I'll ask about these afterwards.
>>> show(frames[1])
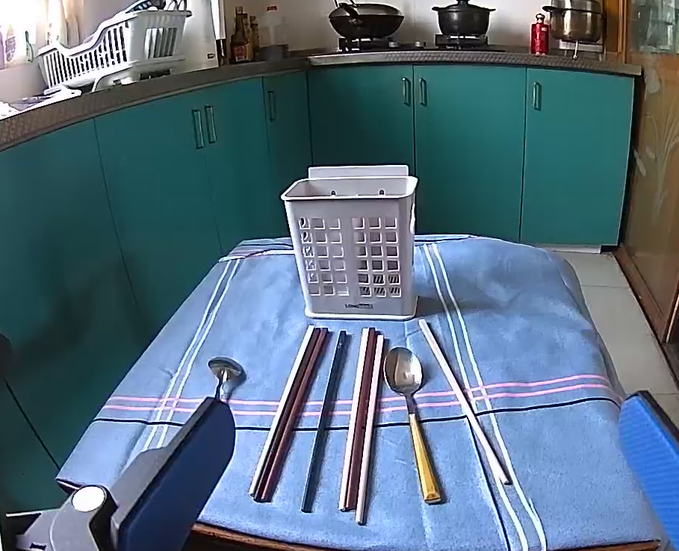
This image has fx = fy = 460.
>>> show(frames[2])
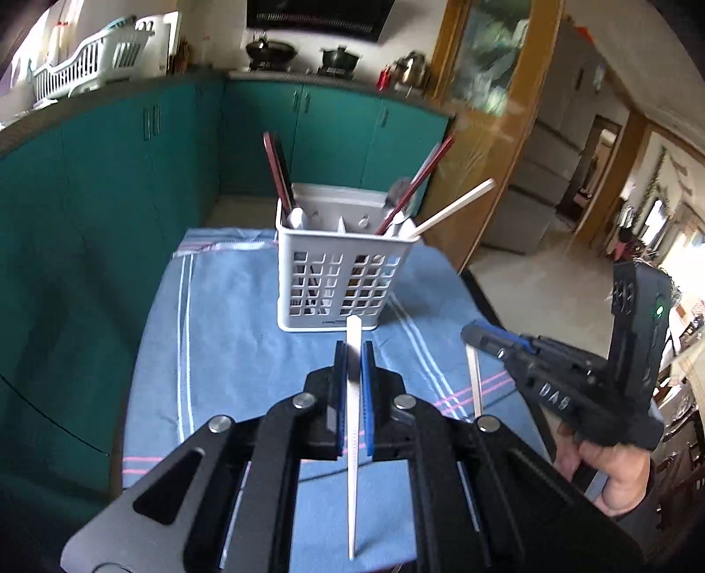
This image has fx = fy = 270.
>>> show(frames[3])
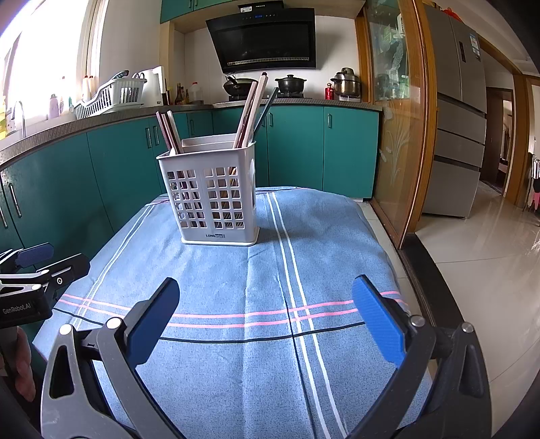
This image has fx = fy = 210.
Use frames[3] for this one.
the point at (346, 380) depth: 5.5 inches
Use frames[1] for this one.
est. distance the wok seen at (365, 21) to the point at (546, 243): 46.5 inches
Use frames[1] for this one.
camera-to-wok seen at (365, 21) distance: 65.5 inches
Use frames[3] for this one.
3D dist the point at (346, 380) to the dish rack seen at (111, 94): 44.2 inches
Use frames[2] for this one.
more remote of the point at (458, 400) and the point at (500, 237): the point at (500, 237)
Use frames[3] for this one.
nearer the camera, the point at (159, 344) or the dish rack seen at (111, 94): the point at (159, 344)
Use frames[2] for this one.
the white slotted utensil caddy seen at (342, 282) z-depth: 11.5 inches
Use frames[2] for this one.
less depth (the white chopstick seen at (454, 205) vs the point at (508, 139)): the white chopstick seen at (454, 205)
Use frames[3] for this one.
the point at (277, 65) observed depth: 59.9 inches
